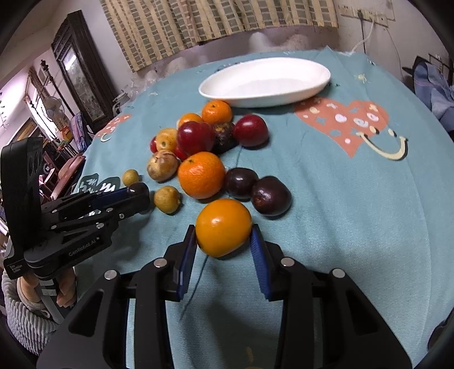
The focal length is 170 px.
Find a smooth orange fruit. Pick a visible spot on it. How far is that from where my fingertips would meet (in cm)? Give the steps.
Where the fingertips would meet: at (226, 233), depth ~ 12.9 cm
Smooth orange fruit: at (224, 222), depth ~ 10.4 cm
Ahead = object depth - fingertip depth = 10.4 - 12.9 = -2.5 cm
Right of the fingertips ~ -0.1 cm
Down from the fingertips ~ -1.4 cm
Distance = sqrt(ahead**2 + right**2 + down**2) = sqrt((-2.5)**2 + (-0.1)**2 + (-1.4)**2) = 2.9 cm
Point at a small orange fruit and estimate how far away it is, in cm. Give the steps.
Position in the image: (216, 111)
Opposite edges: (201, 113), (231, 110)
Apparent span = sqrt((231 - 201)**2 + (113 - 110)**2) = 30 px
Physical span ~ 4.3 cm
Distance = focal length * physical span / apparent span = 170 * 4.3 / 30 = 24.4 cm
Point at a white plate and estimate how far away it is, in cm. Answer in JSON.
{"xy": [270, 81], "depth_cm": 31.0}
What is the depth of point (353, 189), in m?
0.124
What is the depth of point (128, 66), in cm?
107.5
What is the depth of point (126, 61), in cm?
103.3
